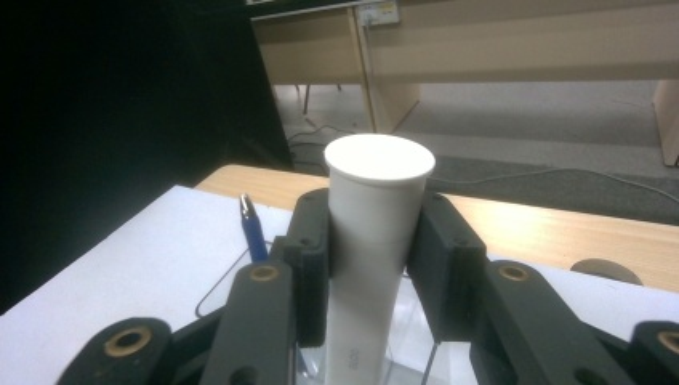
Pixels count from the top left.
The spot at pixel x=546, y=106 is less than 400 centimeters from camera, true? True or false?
true
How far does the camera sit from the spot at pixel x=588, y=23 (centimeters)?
roughly 117.0 centimeters
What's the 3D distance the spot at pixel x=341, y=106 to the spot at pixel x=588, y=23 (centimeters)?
roughly 145.2 centimeters
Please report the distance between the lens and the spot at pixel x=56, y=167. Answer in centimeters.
roughly 86.7 centimeters
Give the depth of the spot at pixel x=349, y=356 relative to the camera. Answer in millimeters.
roughly 96 millimeters
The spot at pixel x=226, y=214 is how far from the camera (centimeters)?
roughly 45.0 centimeters
